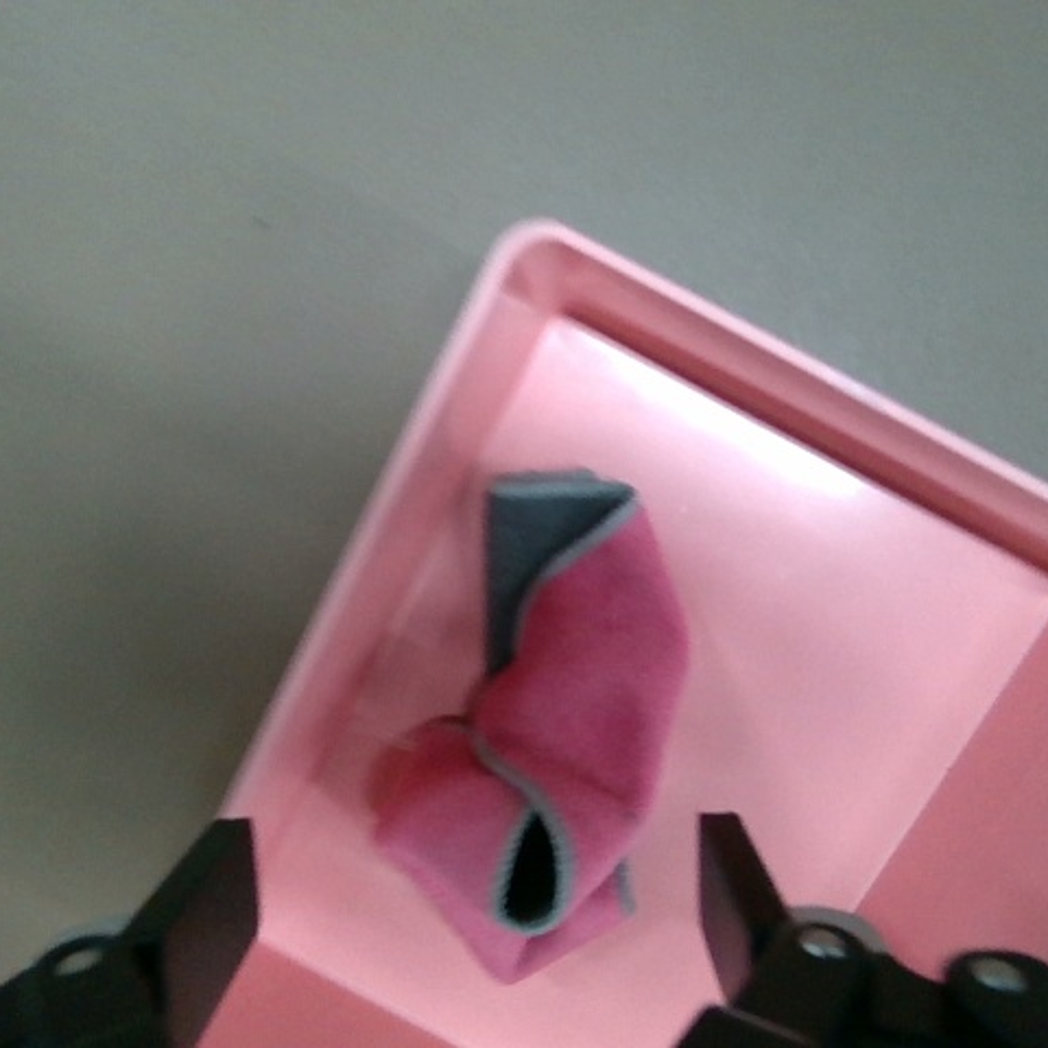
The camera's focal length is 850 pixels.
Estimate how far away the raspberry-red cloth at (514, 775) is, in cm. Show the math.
Actual size ≈ 17.9 cm
Edges: (468, 943), (596, 478)
Apparent size = √((596 - 468)² + (943 - 478)²) = 482 px
Depth = focal length · actual size / apparent size = 850 · 17.9 / 482 = 31.6 cm
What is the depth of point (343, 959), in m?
0.357
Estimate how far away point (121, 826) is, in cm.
36.4
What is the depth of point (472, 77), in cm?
30.5
